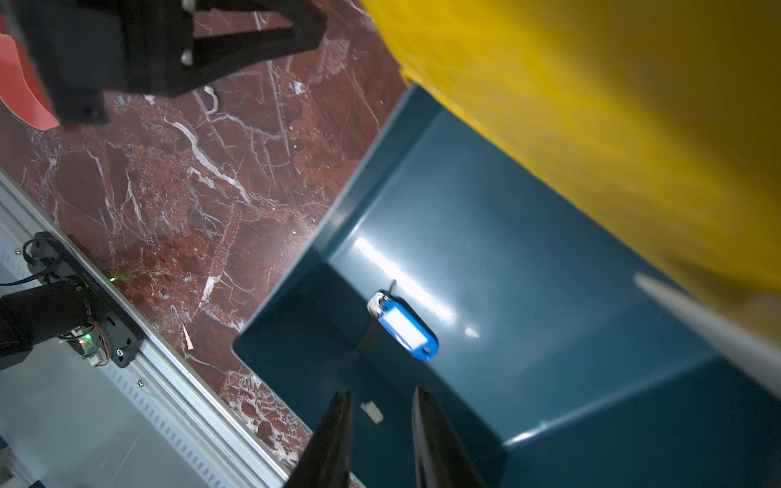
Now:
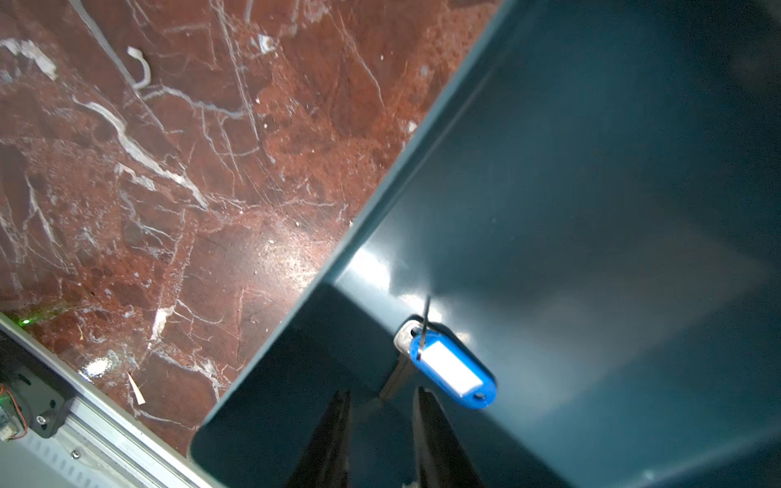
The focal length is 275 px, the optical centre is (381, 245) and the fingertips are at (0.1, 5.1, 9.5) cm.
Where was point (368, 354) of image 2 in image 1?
[350, 316]
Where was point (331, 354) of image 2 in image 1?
[327, 313]
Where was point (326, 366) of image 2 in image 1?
[322, 320]
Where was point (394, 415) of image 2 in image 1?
[369, 361]
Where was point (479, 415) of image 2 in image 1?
[425, 366]
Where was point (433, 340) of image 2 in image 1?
[392, 307]
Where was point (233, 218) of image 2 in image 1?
[267, 213]
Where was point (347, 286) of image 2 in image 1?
[338, 265]
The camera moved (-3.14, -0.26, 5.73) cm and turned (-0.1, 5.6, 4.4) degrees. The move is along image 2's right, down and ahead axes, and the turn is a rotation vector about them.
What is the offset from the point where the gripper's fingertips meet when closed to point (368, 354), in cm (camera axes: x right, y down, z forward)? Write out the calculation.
In image 1: (350, 316)
Lens distortion: small
Without the rotation = (350, 316) rotated by (0.1, -5.6, -4.4) degrees = (328, 320)
Shift in x = 328 - 368 = -40 px
Pixels from centre = 328 - 381 = -53 px
Depth = (focal length * move right - pixels from centre * move ahead) / shift = (275 * (-3.14) - (-53) * 5.73) / (-40) = (-863.5 - (-303.69)) / (-40) = -559.81 / (-40) = 14.0 cm
Right of the camera ≈ -0.6 cm
Down from the camera ≈ 5.2 cm
From the fingertips = (right, down, depth) - fingertips = (-0.6, 5.2, 14.0) - (0.1, 5.1, 9.5) = (-0.7, 0.1, 4.5) cm
Between the fingers? no
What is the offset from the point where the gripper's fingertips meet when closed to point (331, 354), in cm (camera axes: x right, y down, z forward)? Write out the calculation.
In image 1: (327, 313)
Lens distortion: small
Without the rotation = (327, 313) rotated by (0.1, -5.6, -4.4) degrees = (304, 319)
Shift in y = 319 - 354 = -35 px
Pixels from centre = 319 - 245 = 74 px
Depth = (focal length * move down - pixels from centre * move ahead) / shift = (275 * (-0.26) - 74 * 5.73) / (-35) = (-71.5 - 424.02) / (-35) = -495.52 / (-35) = 14.2 cm
Right of the camera ≈ -2.6 cm
Down from the camera ≈ 5.2 cm
From the fingertips = (right, down, depth) - fingertips = (-2.6, 5.2, 14.2) - (0.1, 5.1, 9.5) = (-2.7, 0.1, 4.7) cm
Between the fingers? no
